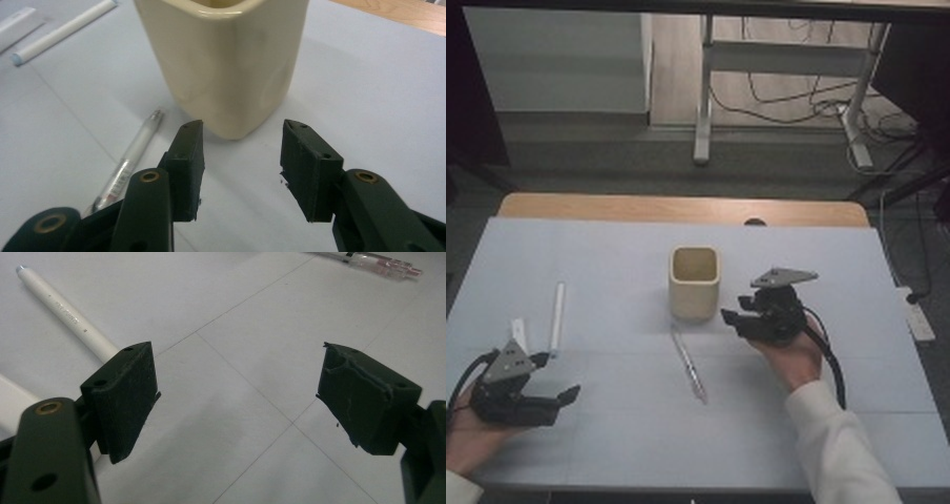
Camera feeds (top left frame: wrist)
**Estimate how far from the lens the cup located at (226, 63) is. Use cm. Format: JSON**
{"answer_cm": 10.9}

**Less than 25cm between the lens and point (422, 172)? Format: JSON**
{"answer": true}

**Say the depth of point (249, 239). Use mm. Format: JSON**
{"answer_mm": 142}

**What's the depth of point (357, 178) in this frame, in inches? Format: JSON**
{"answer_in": 2.6}

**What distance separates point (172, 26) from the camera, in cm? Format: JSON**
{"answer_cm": 11.0}

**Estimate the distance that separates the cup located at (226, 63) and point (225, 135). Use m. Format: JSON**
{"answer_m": 0.069}

